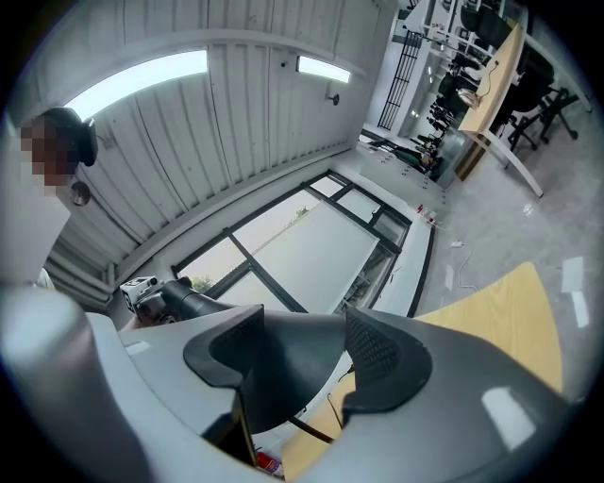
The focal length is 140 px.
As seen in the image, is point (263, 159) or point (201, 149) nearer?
point (201, 149)

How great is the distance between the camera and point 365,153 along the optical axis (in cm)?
350.9

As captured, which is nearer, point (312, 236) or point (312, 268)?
point (312, 268)

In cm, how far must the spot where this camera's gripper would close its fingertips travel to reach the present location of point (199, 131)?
193.5

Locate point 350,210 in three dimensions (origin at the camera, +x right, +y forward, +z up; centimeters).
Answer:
(86.2, 254.2, 50.9)

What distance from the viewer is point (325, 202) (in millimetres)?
2565

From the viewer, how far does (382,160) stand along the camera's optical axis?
233.4 centimetres

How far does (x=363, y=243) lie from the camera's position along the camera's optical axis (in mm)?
2168

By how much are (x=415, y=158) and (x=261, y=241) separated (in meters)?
4.084

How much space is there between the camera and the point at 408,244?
76.93 inches

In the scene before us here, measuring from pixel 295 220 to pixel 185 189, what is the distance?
162.5 centimetres

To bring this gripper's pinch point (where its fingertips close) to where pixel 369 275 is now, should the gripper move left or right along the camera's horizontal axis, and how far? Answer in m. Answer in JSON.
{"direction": "right", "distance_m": 0.951}

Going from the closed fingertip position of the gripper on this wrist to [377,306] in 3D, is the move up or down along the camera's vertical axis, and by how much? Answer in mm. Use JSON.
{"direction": "down", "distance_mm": 768}

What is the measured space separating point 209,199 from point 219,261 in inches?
34.61

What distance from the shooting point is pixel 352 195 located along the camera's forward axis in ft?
9.130

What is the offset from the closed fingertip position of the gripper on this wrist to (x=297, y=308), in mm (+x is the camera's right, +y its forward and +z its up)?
(-60, 1371, -724)

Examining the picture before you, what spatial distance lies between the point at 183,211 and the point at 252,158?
1235 mm

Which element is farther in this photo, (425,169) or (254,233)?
(425,169)

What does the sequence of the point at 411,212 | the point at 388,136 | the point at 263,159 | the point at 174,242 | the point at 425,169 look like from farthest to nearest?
1. the point at 388,136
2. the point at 425,169
3. the point at 411,212
4. the point at 263,159
5. the point at 174,242

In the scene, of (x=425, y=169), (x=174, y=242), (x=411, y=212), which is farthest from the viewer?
(x=425, y=169)

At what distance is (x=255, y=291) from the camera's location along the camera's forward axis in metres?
1.584

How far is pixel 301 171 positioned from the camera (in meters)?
2.532

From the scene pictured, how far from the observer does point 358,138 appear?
326.0 centimetres

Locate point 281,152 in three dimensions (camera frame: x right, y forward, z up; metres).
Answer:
(-0.380, 2.223, 1.478)

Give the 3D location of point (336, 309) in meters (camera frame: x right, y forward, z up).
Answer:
(0.393, 1.597, -0.864)

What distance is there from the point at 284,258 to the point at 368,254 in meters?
1.258

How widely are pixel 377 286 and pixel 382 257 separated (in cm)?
54.9
